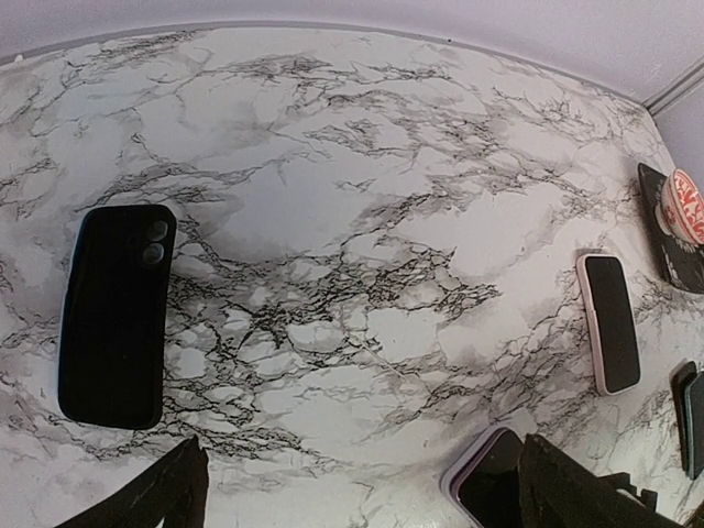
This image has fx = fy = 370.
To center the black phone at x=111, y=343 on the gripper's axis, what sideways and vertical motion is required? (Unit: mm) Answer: left 160 millimeters / down 38 millimeters
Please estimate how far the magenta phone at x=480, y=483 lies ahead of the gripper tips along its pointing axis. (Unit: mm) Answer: 85 millimeters
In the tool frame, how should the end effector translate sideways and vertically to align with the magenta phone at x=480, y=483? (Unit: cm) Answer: right 8.8 centimeters / down 15.2 centimeters
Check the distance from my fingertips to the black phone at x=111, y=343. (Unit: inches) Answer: 7.6 inches
